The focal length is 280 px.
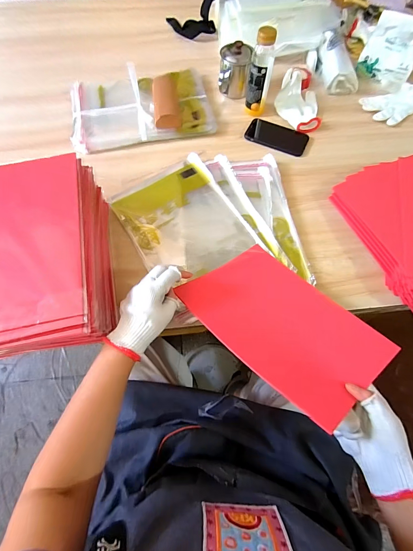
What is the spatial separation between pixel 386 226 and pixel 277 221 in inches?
7.89

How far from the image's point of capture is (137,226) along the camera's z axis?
1.925 ft

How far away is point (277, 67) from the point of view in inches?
31.62

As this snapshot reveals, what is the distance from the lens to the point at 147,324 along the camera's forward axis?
1.315ft

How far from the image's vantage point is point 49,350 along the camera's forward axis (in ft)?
4.037

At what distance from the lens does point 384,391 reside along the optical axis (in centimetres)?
102.0

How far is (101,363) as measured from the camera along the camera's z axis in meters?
0.386

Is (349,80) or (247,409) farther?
(349,80)

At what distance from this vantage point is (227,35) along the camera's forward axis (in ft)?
2.526

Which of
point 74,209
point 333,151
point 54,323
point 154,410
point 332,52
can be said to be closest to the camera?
point 54,323

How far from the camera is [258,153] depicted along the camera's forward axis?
0.660m

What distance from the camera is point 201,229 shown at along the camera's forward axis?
0.592 m

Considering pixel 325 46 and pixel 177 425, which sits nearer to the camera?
pixel 177 425

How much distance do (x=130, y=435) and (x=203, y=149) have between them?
2.008 ft

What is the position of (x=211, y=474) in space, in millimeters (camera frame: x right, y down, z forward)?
(7, 279, 397)

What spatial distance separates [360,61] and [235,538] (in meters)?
1.044

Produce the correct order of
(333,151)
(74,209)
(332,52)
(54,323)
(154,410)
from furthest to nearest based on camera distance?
(332,52) > (333,151) > (154,410) > (74,209) > (54,323)

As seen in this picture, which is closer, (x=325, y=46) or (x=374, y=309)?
(x=374, y=309)

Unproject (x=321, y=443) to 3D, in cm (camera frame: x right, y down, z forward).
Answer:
(20.0, 29.0, 48.8)

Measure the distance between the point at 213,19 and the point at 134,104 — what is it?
15.95 inches

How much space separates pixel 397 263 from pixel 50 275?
58.7 centimetres

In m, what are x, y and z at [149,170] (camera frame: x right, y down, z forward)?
(-0.133, -0.243, 0.656)

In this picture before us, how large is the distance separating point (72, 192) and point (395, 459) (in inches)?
22.48
